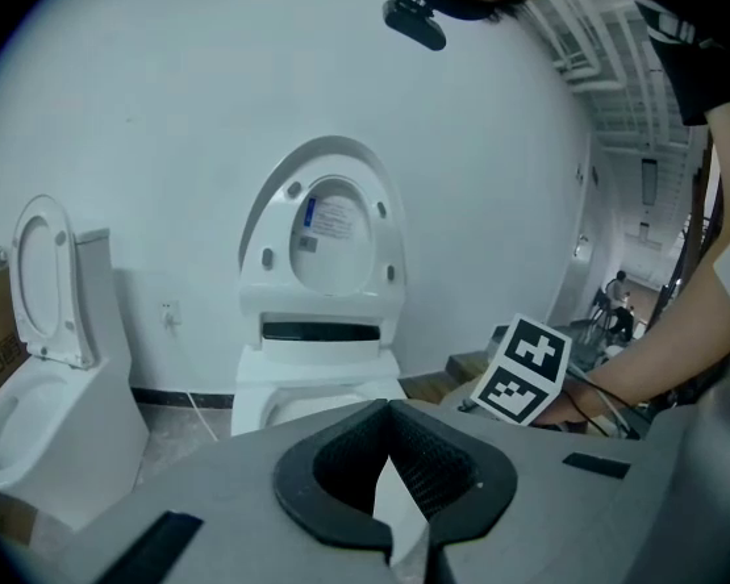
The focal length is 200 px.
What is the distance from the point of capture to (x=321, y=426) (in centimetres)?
7.5

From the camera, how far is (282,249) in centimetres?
42.2

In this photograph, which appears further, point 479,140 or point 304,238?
point 479,140

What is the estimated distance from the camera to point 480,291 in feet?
3.119

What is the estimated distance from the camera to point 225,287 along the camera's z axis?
0.562 metres

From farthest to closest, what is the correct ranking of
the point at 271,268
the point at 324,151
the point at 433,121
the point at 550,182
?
1. the point at 550,182
2. the point at 433,121
3. the point at 324,151
4. the point at 271,268

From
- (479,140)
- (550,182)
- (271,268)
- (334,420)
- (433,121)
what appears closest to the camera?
(334,420)

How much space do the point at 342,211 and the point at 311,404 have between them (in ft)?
1.804

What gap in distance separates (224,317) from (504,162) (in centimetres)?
136.0

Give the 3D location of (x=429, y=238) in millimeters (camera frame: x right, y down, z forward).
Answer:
(252, -213, 747)

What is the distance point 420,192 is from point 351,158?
0.926 feet

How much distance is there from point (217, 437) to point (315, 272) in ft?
2.427

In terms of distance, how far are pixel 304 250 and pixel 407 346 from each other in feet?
2.070

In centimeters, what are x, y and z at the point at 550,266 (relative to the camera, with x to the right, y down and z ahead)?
(143.1, -21.8, 117.4)

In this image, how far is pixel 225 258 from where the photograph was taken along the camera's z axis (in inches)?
21.24

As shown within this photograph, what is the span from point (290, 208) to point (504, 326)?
54.99 inches

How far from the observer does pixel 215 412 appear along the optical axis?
643 millimetres

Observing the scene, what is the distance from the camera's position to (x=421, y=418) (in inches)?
3.07

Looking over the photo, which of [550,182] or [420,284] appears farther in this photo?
[550,182]

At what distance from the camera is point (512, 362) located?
0.445 ft

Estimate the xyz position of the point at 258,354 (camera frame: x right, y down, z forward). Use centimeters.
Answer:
(-25.6, 14.6, 43.6)

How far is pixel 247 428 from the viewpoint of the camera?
0.300 metres
